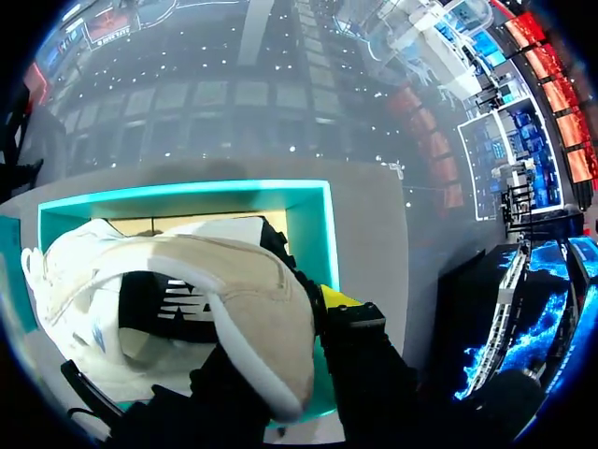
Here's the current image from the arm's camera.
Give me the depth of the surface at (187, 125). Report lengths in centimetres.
Estimated at 27 cm.

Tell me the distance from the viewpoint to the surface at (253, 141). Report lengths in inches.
Its depth is about 12 in.

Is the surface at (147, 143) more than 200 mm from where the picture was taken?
yes

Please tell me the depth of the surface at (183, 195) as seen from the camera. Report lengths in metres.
Maybe 0.15 m.

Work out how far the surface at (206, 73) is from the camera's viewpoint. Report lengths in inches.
12 in or so.

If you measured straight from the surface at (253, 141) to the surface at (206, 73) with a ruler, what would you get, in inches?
~8 in

